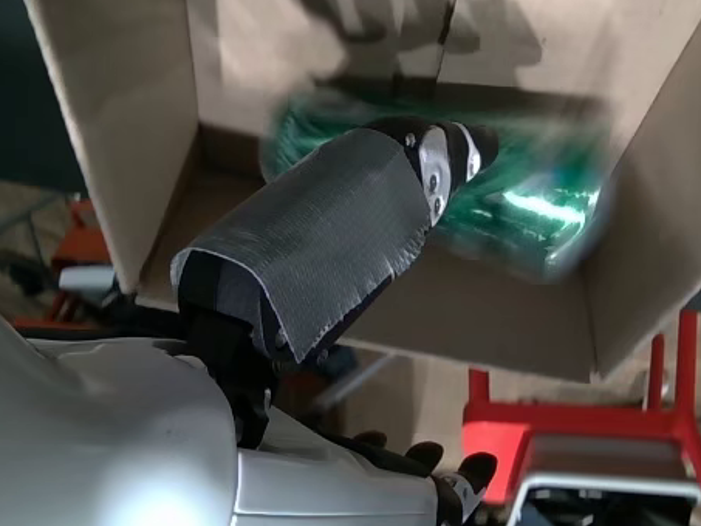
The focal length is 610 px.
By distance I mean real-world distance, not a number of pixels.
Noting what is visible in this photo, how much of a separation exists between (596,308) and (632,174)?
0.069 m

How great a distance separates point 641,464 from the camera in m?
1.013

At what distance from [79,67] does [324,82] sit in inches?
4.76

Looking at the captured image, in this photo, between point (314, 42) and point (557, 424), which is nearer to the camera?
point (314, 42)

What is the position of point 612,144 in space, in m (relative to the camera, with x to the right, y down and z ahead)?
(0.130, -0.059, 0.297)

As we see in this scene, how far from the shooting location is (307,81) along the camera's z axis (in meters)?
0.298

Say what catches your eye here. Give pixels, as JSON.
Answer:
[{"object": "blurred green can", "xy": [502, 208]}]

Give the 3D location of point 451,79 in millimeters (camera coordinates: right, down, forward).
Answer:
(47, -86, 285)

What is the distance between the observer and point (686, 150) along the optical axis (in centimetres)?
23.6

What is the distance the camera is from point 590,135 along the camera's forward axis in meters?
0.293

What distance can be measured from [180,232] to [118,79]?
0.347ft

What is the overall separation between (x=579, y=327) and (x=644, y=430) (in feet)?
2.783

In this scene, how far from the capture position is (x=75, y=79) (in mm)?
207

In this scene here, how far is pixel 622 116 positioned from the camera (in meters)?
0.284

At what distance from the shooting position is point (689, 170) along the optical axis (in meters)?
0.231

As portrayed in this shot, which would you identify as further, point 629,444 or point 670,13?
point 629,444

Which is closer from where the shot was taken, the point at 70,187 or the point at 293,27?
the point at 293,27

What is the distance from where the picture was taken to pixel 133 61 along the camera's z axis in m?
0.244
